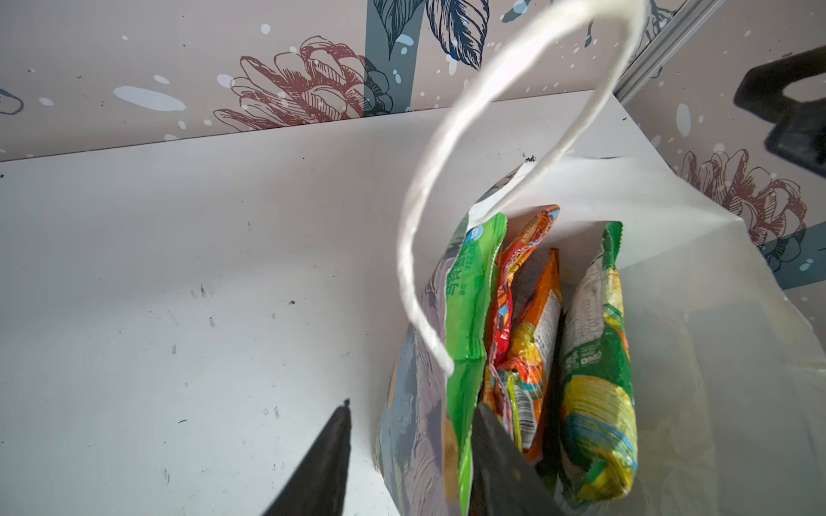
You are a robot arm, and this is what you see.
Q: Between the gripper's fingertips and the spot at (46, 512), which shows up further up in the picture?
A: the gripper's fingertips
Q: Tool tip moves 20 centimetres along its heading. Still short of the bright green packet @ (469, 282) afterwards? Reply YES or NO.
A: NO
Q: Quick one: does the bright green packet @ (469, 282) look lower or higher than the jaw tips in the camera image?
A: higher
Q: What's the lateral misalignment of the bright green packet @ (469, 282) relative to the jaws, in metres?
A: 0.036 metres right
